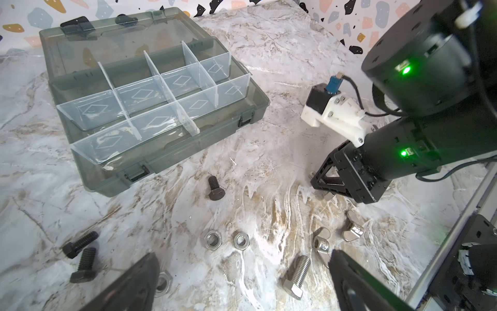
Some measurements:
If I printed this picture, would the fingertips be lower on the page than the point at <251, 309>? No.
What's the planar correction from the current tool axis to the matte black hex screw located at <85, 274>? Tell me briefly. I'd say 0.183 m to the left and 0.109 m down.
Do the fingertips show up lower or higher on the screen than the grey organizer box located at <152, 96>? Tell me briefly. In the photo, the fingertips appear lower than the grey organizer box located at <152, 96>.
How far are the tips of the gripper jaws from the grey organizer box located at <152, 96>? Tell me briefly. Approximately 0.316 m.
